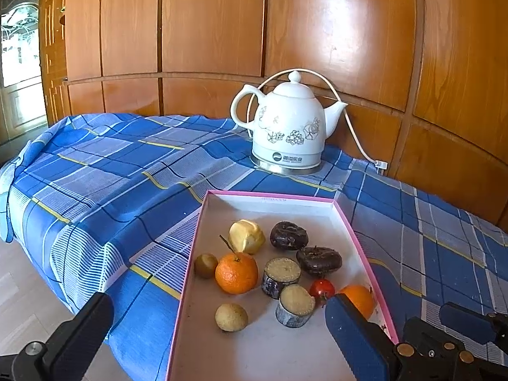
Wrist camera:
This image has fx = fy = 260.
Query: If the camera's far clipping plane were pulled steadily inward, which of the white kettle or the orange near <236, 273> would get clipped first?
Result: The white kettle
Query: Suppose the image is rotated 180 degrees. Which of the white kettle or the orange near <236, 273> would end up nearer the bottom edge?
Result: The white kettle
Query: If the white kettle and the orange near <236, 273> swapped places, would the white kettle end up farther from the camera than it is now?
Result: No
